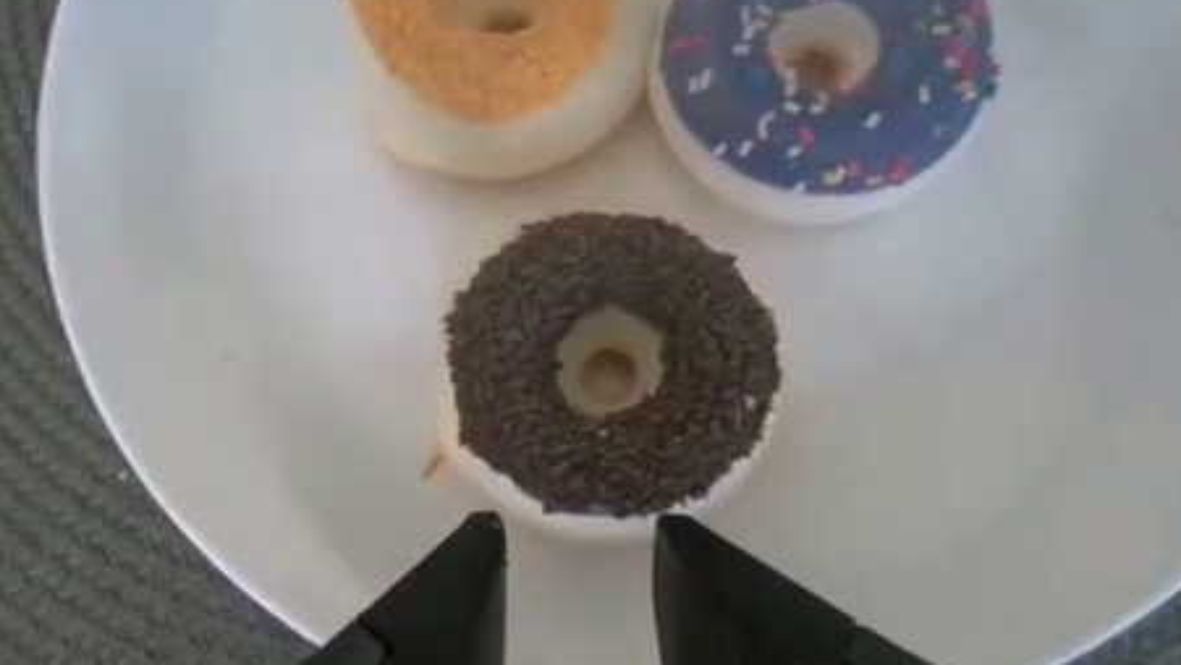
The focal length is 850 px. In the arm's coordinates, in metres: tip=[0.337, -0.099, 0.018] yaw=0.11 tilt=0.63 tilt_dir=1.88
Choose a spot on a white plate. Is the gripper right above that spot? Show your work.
White plate: at (187, 276)
Where the gripper would land: (587, 585)
Error right in the picture ≈ -0.067 m
Error up in the picture ≈ 0.053 m
Picture right, in the arm's axes = (cos(yaw), sin(yaw)) = (cos(0.11), sin(0.11)) = (0.994, 0.110)
Picture up, in the arm's axes = (-sin(yaw), cos(yaw)) = (-0.110, 0.994)
Move = error right * picture right + error up * picture up = -0.067 * (0.994, 0.110) + 0.053 * (-0.110, 0.994) = (-0.072, 0.045) m
Target = tip + move = (0.337, -0.099) + (-0.072, 0.045) = (0.265, -0.054) m
Distance to move = sqrt((-0.072)^2 + 0.045^2) = 0.085 m
Lined up (within 0.02 m)? 0.085 >= 0.02, so no
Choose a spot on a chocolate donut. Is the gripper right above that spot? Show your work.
Chocolate donut: at (611, 365)
Where the gripper would land: (587, 585)
Error right in the picture ≈ 0.004 m
Error up in the picture ≈ 0.029 m
Picture right, in the arm's axes = (cos(yaw), sin(yaw)) = (cos(0.11), sin(0.11)) = (0.994, 0.110)
Picture up, in the arm's axes = (-sin(yaw), cos(yaw)) = (-0.110, 0.994)
Move = error right * picture right + error up * picture up = 0.004 * (0.994, 0.110) + 0.029 * (-0.110, 0.994) = (0.001, 0.029) m
Target = tip + move = (0.337, -0.099) + (0.001, 0.029) = (0.338, -0.070) m
Distance to move = sqrt(0.001^2 + 0.029^2) = 0.029 m
Lined up (within 0.02 m)? 0.029 >= 0.02, so no
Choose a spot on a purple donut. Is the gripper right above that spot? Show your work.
Purple donut: at (823, 69)
Where the gripper would land: (587, 585)
Error right in the picture ≈ 0.036 m
Error up in the picture ≈ 0.073 m
Picture right, in the arm's axes = (cos(yaw), sin(yaw)) = (cos(0.11), sin(0.11)) = (0.994, 0.110)
Picture up, in the arm's axes = (-sin(yaw), cos(yaw)) = (-0.110, 0.994)
Move = error right * picture right + error up * picture up = 0.036 * (0.994, 0.110) + 0.073 * (-0.110, 0.994) = (0.028, 0.077) m
Target = tip + move = (0.337, -0.099) + (0.028, 0.077) = (0.365, -0.022) m
Distance to move = sqrt(0.028^2 + 0.077^2) = 0.082 m
Lined up (within 0.02 m)? 0.082 >= 0.02, so no
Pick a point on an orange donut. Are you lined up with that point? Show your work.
Orange donut: at (498, 40)
Where the gripper would land: (587, 585)
Error right in the picture ≈ -0.010 m
Error up in the picture ≈ 0.079 m
Picture right, in the arm's axes = (cos(yaw), sin(yaw)) = (cos(0.11), sin(0.11)) = (0.994, 0.110)
Picture up, in the arm's axes = (-sin(yaw), cos(yaw)) = (-0.110, 0.994)
Move = error right * picture right + error up * picture up = -0.010 * (0.994, 0.110) + 0.079 * (-0.110, 0.994) = (-0.019, 0.077) m
Target = tip + move = (0.337, -0.099) + (-0.019, 0.077) = (0.318, -0.022) m
Distance to move = sqrt((-0.019)^2 + 0.077^2) = 0.079 m
Lined up (within 0.02 m)? 0.079 >= 0.02, so no
